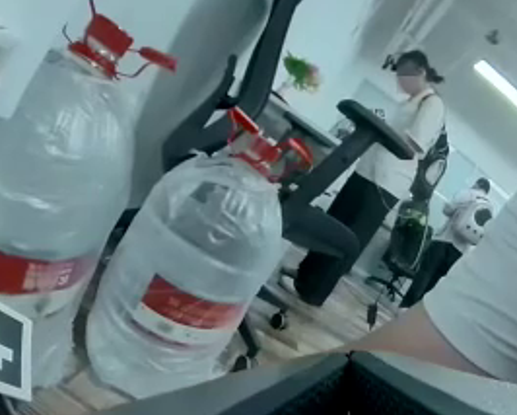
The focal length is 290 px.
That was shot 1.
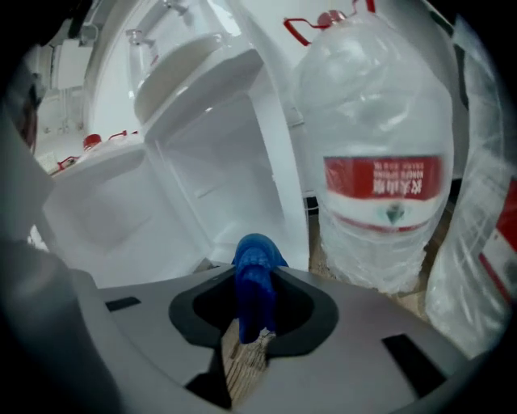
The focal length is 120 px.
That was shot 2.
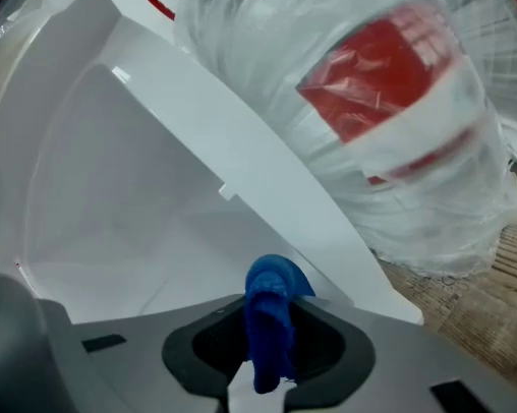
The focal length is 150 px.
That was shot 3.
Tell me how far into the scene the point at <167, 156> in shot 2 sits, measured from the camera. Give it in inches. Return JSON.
{"estimate_in": 9.6}

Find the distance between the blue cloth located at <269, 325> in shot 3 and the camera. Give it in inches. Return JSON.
{"estimate_in": 3.1}

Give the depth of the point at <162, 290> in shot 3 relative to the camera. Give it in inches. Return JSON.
{"estimate_in": 9.5}

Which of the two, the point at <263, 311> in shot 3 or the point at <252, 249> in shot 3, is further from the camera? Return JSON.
{"estimate": "point at <252, 249> in shot 3"}

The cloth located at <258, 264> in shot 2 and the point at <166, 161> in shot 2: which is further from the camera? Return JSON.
{"estimate": "point at <166, 161> in shot 2"}

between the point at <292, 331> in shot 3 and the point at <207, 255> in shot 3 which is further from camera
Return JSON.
{"estimate": "point at <207, 255> in shot 3"}

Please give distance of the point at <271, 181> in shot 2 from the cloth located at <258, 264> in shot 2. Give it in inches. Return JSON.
{"estimate_in": 11.3}

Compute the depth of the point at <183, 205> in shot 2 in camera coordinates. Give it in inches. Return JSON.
{"estimate_in": 11.3}

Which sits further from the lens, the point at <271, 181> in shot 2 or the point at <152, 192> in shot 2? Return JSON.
{"estimate": "point at <271, 181> in shot 2"}

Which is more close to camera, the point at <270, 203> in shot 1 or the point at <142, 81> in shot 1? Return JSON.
{"estimate": "point at <270, 203> in shot 1"}

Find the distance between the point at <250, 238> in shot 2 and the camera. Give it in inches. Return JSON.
{"estimate_in": 4.4}

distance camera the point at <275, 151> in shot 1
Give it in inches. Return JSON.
{"estimate_in": 21.3}

